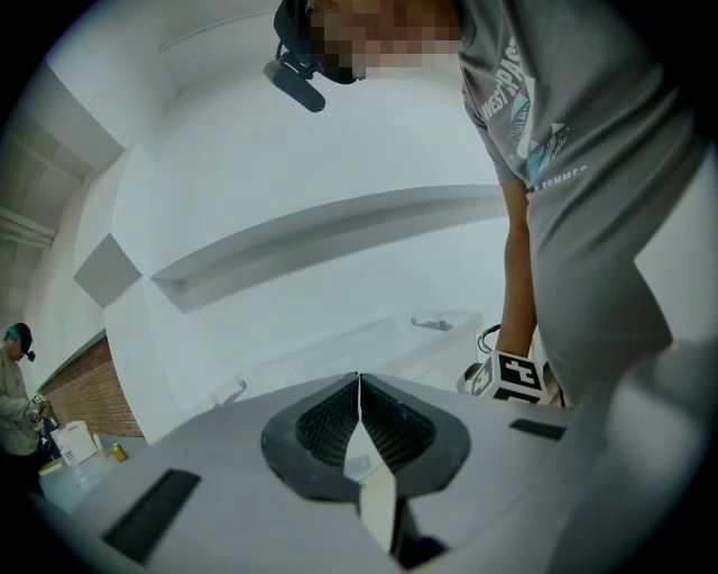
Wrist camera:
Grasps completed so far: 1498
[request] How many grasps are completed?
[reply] 1498 grasps
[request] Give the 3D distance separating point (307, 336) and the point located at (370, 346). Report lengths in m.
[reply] 0.245
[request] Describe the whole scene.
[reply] A wide-angle camera looks out over a gripper with black, textured fingers. On the right, a person in a gray T-shirt and headgear reaches down near a cube with black-and-white markers. On the far left, another person in a cap stands by a table with several items, near a brick section of wall.
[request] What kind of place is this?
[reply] An indoor room with white walls
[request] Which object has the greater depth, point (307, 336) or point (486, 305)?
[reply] point (486, 305)
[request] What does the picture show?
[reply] A fisheye view past a black gripper shows a person in a gray T-shirt leaning over, with another person at a table in the background.
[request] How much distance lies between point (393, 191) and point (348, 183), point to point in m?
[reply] 0.161
